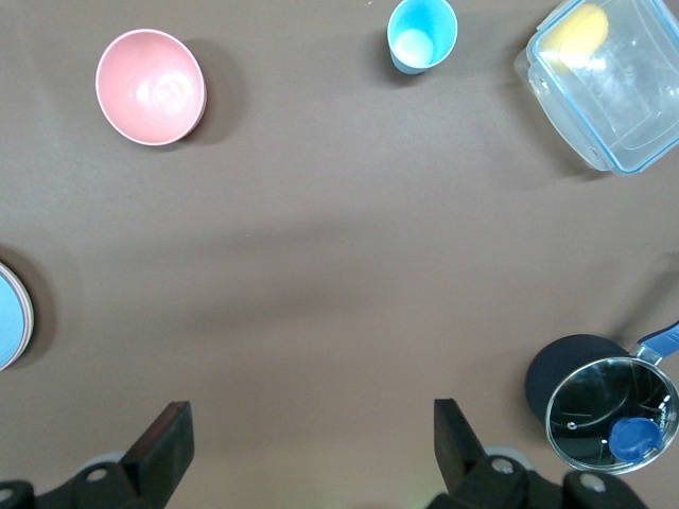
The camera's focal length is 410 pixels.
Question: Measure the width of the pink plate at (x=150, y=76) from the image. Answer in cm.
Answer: 13.6

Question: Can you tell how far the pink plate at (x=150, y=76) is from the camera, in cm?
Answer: 53.7

